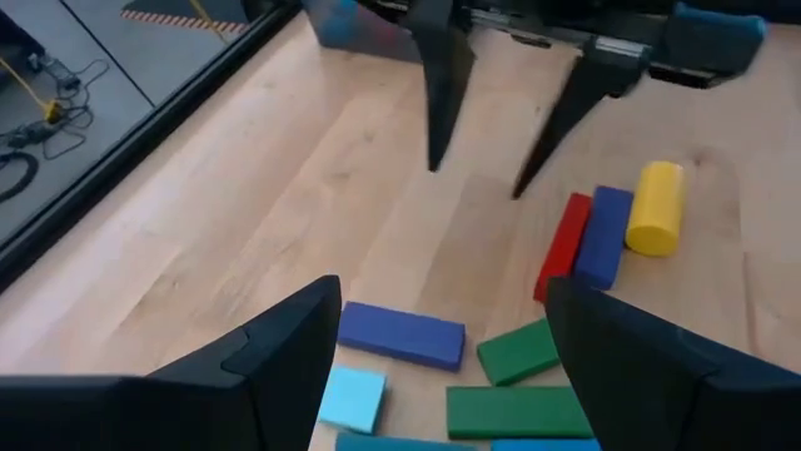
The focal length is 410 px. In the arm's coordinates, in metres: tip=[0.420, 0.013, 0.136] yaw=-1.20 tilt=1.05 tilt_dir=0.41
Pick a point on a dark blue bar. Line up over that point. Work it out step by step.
Dark blue bar: pixel (401, 331)
Where the gripper would land: (442, 427)
Offset right in the image ≈ -0.021 m
Offset up in the image ≈ 0.053 m
Image right, in the arm's axes = (cos(yaw), sin(yaw)) = (cos(-1.20), sin(-1.20)) = (0.362, -0.932)
Image up, in the arm's axes = (-sin(yaw), cos(yaw)) = (0.932, 0.362)
Move = offset right × image right + offset up × image up = -0.021 × (0.362, -0.932) + 0.053 × (0.932, 0.362) = (0.042, 0.039) m
Target = tip + move = (0.420, 0.013) + (0.042, 0.039) = (0.462, 0.052) m
Distance to move = √(0.042² + 0.039²) = 0.057 m
Lined up to begin with (within 0.02 m)? 0.057 ≥ 0.02, so no
